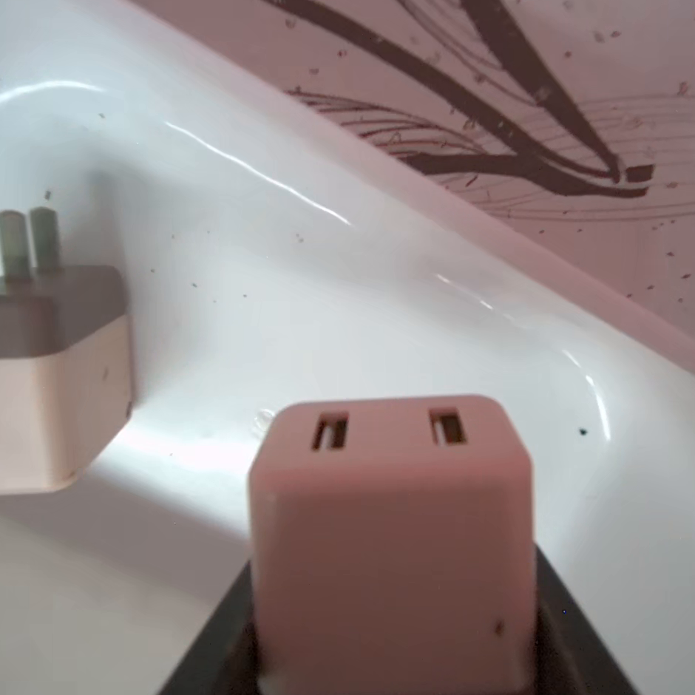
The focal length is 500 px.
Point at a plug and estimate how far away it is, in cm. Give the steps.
Position in the image: (390, 489)
Edge pixels: (252, 576), (534, 566)
Apparent size = √((534 − 252)² + (576 − 566)²) = 282 px
Actual size ≈ 3.9 cm
Depth = focal length × actual size / apparent size = 500 × 3.9 / 282 = 6.9 cm
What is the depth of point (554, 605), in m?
0.077
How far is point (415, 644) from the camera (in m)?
0.068
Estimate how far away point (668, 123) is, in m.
0.157
